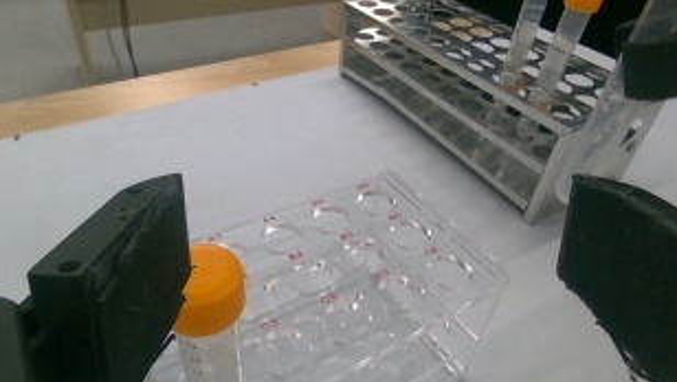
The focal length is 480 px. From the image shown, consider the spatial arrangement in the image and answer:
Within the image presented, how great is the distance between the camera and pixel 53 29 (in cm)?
226.8

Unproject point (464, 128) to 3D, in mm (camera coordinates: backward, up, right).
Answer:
(-365, 48, 95)

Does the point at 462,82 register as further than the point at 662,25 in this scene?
Yes

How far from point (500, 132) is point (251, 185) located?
0.171 metres

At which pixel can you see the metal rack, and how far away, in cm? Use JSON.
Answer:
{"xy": [453, 95], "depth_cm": 35.7}

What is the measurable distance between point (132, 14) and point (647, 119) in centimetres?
145.1

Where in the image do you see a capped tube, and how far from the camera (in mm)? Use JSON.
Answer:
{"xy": [209, 354], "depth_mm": 116}

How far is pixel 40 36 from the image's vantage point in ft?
7.209

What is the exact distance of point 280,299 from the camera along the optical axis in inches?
6.67

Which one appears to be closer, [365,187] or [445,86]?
[365,187]

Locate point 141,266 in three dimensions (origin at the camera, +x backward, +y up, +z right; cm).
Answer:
(-7.2, -1.2, -3.0)

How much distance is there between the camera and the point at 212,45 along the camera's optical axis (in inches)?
86.13

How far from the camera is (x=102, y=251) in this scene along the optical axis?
0.212 ft

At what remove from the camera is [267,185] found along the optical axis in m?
0.329

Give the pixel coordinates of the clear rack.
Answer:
[376, 293]

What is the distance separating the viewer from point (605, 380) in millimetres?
231

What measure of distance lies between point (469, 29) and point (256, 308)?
1.015ft

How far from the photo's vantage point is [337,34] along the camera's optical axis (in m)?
2.351

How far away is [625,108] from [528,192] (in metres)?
0.127
